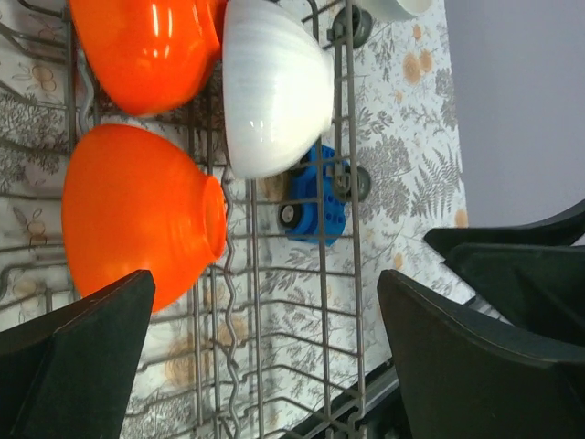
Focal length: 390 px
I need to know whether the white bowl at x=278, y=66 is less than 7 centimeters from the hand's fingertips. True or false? false
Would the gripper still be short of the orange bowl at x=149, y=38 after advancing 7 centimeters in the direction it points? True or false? true
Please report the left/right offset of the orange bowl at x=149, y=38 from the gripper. left: 6.0 centimeters
